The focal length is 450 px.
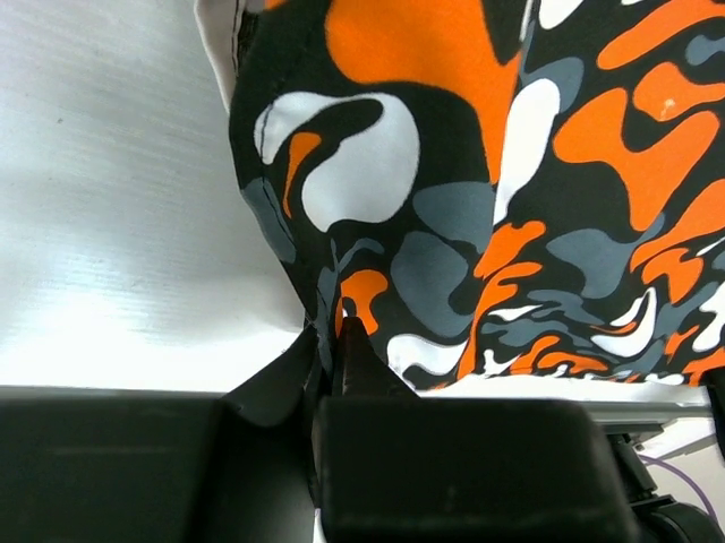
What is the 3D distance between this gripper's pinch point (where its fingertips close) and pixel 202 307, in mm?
57

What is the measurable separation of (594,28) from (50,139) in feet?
0.465

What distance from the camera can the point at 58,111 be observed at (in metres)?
0.103

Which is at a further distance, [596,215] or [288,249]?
[596,215]

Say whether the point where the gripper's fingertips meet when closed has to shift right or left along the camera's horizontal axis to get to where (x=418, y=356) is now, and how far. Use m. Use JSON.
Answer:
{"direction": "right", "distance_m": 0.031}

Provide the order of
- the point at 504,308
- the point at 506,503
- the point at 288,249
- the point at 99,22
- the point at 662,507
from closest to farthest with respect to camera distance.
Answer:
the point at 506,503, the point at 99,22, the point at 288,249, the point at 504,308, the point at 662,507

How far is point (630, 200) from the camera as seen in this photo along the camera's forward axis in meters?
0.168

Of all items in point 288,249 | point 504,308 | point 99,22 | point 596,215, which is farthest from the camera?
point 504,308

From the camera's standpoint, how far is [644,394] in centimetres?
42.4

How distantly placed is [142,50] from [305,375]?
3.16 inches

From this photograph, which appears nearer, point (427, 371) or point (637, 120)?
point (637, 120)

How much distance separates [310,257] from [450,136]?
52mm

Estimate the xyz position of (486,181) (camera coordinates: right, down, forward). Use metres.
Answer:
(0.037, -0.026, 0.124)

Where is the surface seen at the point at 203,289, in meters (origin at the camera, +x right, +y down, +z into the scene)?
(-0.056, 0.005, 0.161)

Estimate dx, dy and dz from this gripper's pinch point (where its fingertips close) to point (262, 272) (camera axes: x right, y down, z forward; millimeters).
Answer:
(-29, -18, 12)

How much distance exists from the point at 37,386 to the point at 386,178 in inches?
6.67

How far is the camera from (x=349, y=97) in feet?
0.341

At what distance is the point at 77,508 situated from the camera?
0.029 meters

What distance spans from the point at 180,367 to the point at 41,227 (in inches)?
3.56

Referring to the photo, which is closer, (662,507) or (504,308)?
(504,308)

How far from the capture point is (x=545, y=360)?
0.249 meters

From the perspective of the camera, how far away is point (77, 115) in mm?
105

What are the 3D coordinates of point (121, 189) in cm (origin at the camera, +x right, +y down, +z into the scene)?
(-6.5, -2.4, 12.2)

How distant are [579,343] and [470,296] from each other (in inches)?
4.81

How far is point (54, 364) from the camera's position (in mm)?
173

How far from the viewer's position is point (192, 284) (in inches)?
6.20

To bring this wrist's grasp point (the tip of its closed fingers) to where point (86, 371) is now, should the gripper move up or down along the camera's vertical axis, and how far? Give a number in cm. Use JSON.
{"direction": "down", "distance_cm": 2.3}
